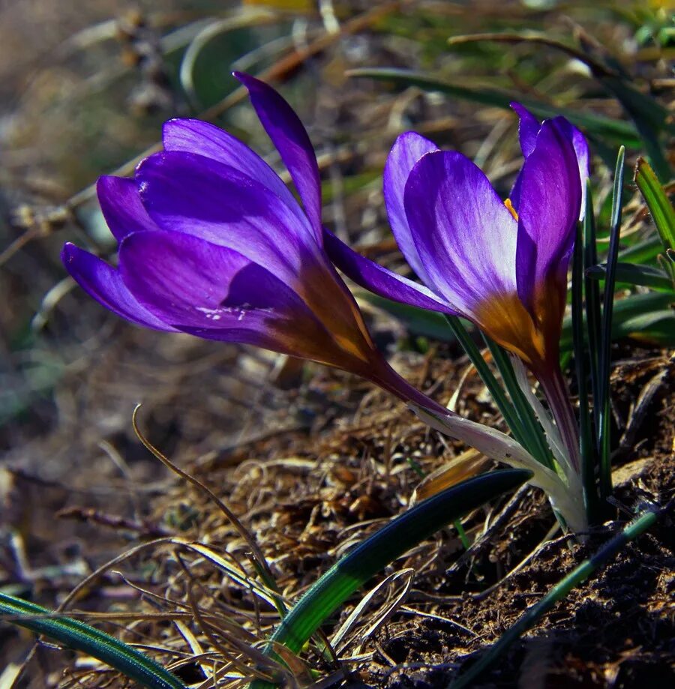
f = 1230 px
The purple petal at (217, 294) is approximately 0.5 inches in width.
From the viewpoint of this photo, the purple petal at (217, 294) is 7.2 inches away.
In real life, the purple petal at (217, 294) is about 1.4 inches long.
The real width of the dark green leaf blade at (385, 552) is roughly 0.2 inches.
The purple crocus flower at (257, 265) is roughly 1.6 inches across.
